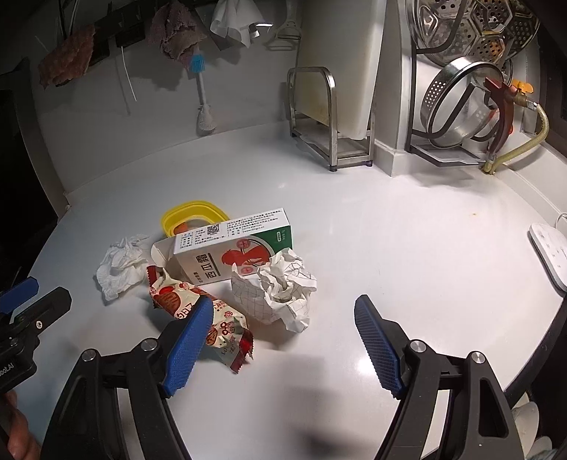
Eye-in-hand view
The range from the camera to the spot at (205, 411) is 5 in.
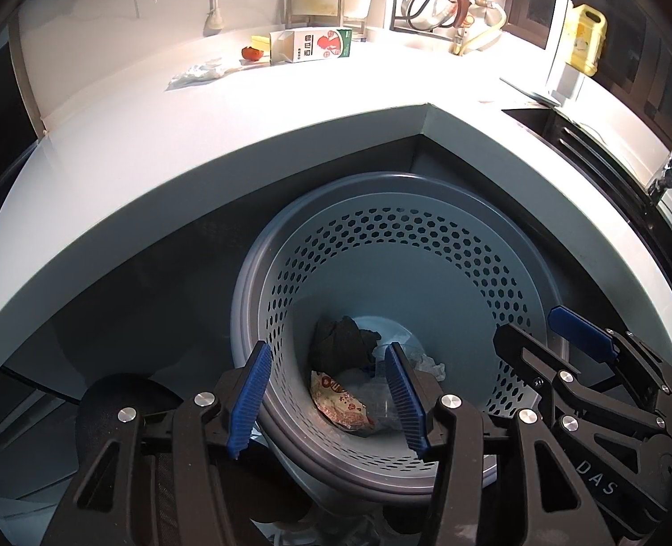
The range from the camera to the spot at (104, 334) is 6 in.
